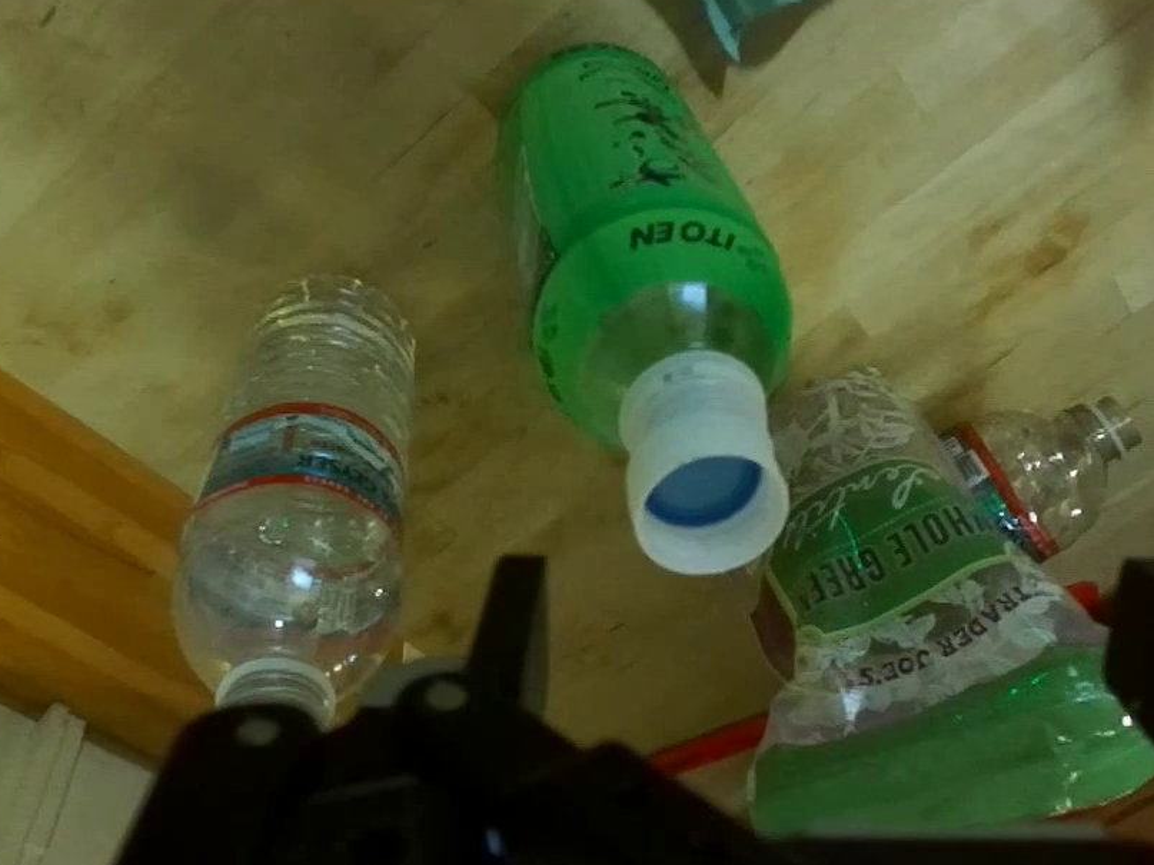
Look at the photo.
Based on the photo, is the small white cap at (705, 479) too wide to grip with fingers that open to 0.07 meters? Answer yes or no.
Answer:
No.
To get the green bottle to the small white cap at (705, 479), which way does it have to go in the frame: down or up?
Answer:
down
